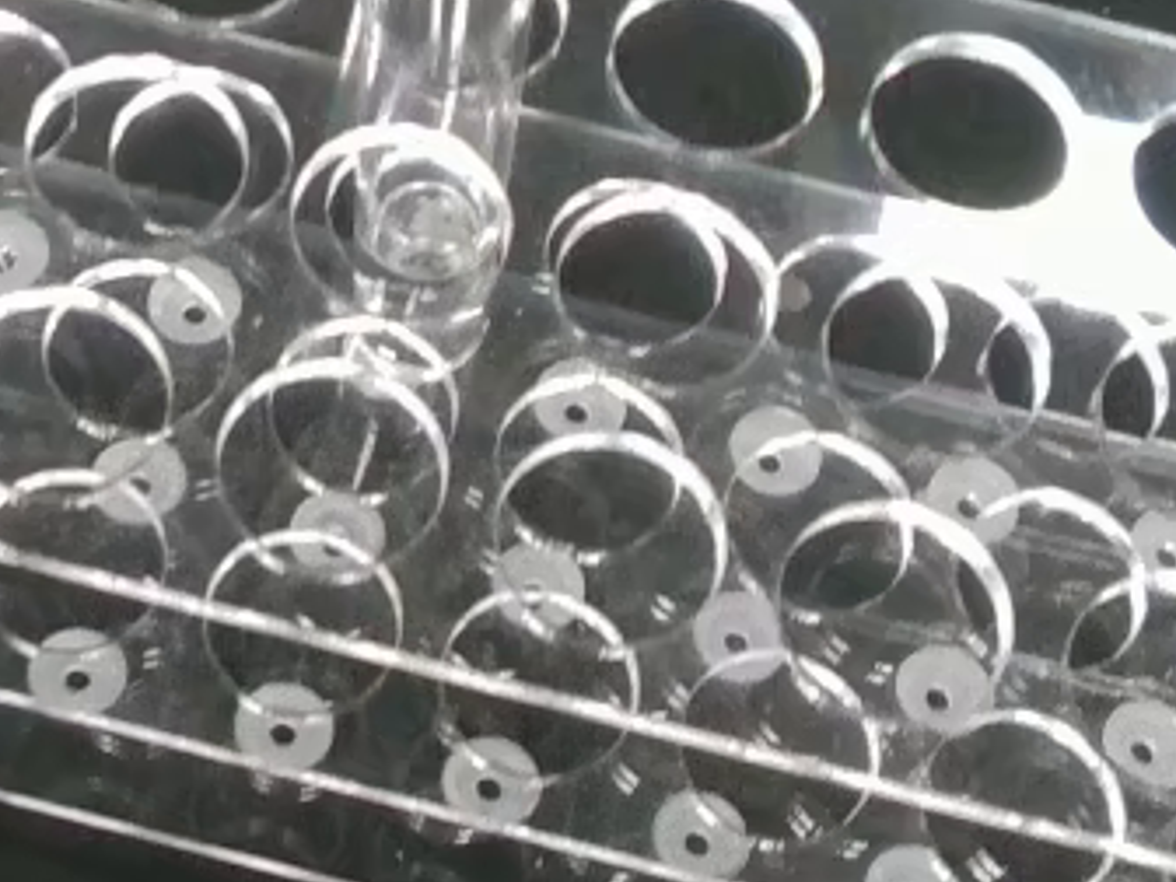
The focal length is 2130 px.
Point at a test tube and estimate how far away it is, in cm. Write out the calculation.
Location: (432, 26)
Edge pixels: (356, 19), (526, 44)
Size in the image = √((526 − 356)² + (44 − 19)²) = 172 px
Real size ≈ 1.6 cm
Distance from the camera = focal length × real size / size in the image = 2130 × 1.6 / 172 = 19.8 cm
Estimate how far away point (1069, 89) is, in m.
0.197
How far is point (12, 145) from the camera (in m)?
0.201
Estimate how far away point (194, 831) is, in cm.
23.6
